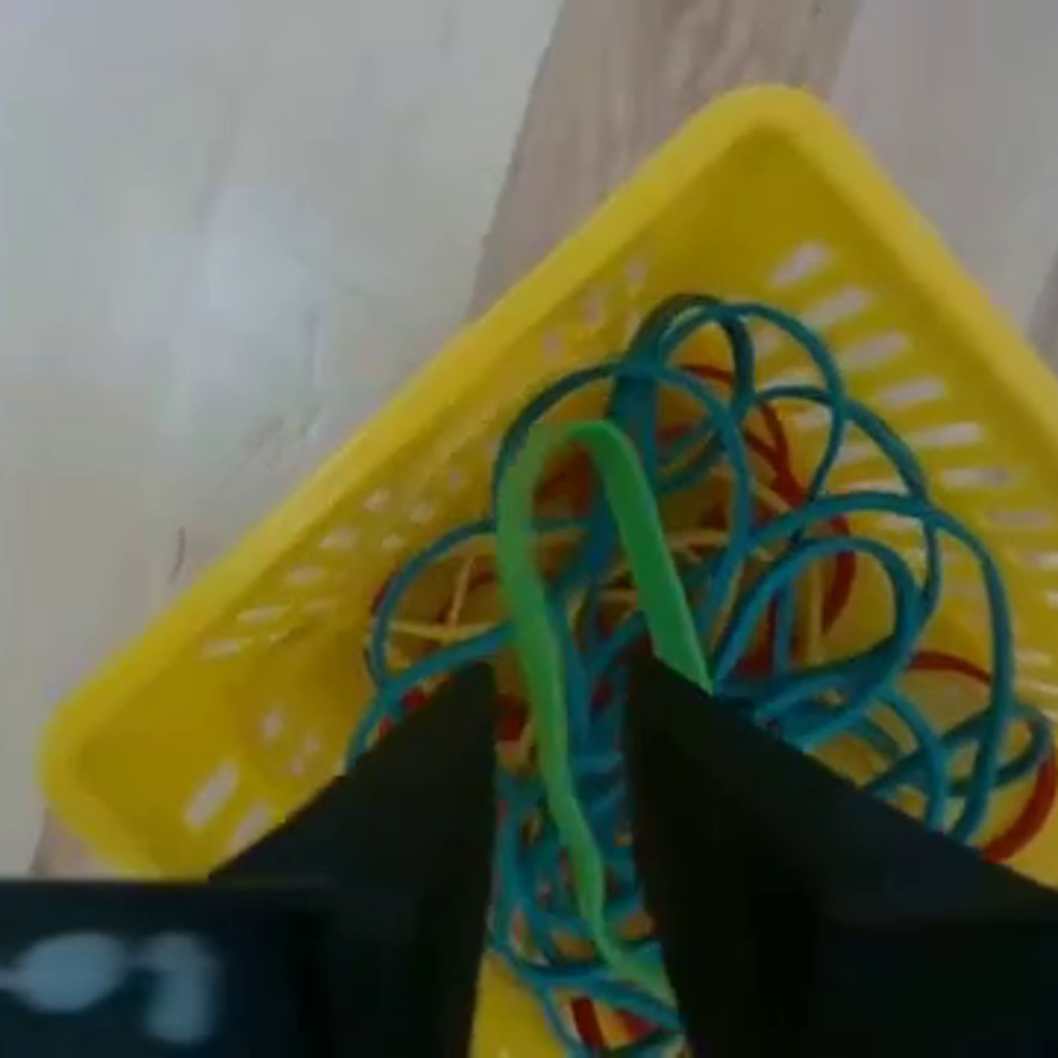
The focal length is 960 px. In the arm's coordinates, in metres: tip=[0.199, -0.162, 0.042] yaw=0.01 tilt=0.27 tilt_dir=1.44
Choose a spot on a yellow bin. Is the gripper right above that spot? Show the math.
Yellow bin: at (915, 383)
Going straight down, the gripper lands at: (551, 672)
Offset right in the picture ≈ 0.042 m
Offset up in the picture ≈ 0.038 m
Picture right, in the arm's axes = (cos(yaw), sin(yaw)) = (cos(0.01), sin(0.01)) = (1.000, 0.010)
Picture up, in the arm's axes = (-sin(yaw), cos(yaw)) = (-0.010, 1.000)
Move = offset right * picture right + offset up * picture up = 0.042 * (1.000, 0.010) + 0.038 * (-0.010, 1.000) = (0.042, 0.038) m
Target = tip + move = (0.199, -0.162) + (0.042, 0.038) = (0.241, -0.124) m
Length of the move = sqrt(0.042^2 + 0.038^2) = 0.057 m
Lined up (within 0.02 m)? 0.057 >= 0.02, so no
